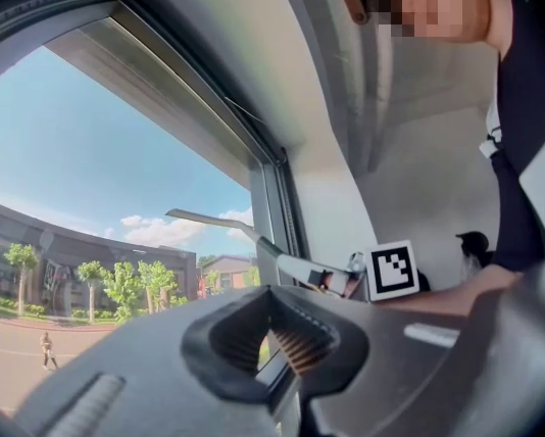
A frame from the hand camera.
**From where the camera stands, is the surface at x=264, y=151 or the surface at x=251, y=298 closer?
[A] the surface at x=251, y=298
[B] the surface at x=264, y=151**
[A] the surface at x=251, y=298

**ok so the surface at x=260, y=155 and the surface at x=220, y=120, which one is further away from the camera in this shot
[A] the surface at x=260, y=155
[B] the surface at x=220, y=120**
[A] the surface at x=260, y=155

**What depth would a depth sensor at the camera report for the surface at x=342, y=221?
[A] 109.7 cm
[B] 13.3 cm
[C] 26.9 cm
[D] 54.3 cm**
[D] 54.3 cm

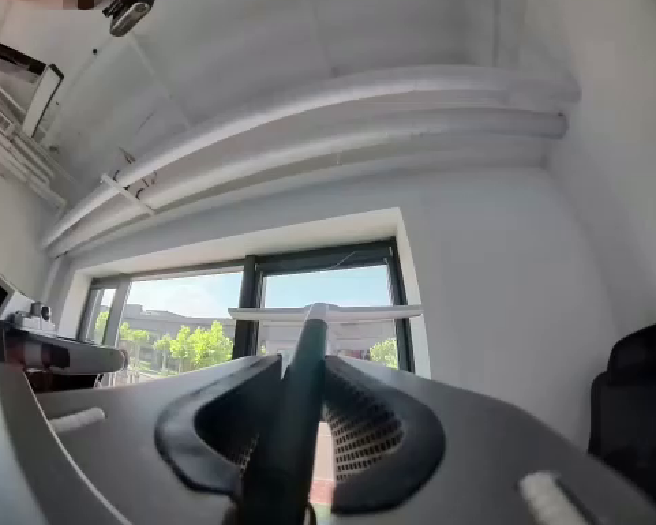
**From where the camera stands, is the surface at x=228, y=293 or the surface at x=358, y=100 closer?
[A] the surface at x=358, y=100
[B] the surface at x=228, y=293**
[A] the surface at x=358, y=100

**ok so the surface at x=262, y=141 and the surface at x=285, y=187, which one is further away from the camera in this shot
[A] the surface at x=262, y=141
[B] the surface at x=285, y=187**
[B] the surface at x=285, y=187

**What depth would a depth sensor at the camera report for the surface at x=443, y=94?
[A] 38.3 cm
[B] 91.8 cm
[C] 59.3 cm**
[C] 59.3 cm

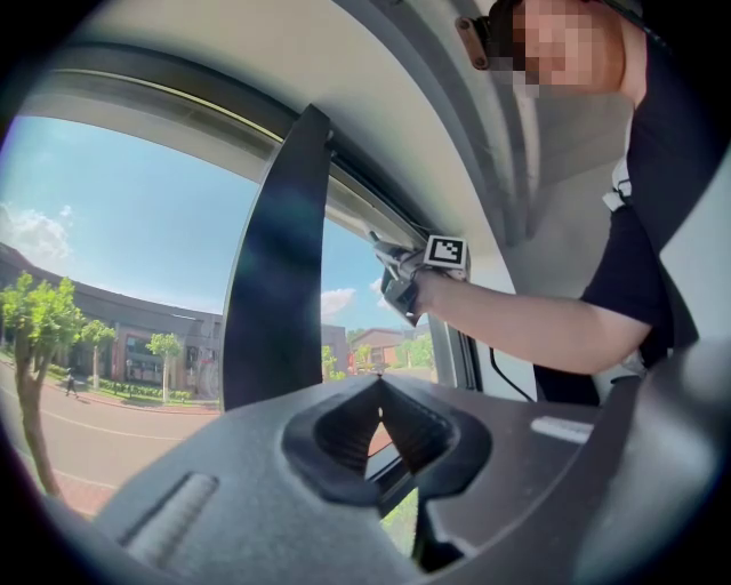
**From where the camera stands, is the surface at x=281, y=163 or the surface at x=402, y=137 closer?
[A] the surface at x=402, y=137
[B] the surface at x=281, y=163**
[B] the surface at x=281, y=163

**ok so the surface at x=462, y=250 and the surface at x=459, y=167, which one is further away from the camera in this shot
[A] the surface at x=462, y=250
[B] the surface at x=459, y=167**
[B] the surface at x=459, y=167

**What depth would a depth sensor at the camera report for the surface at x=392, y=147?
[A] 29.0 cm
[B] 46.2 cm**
[B] 46.2 cm

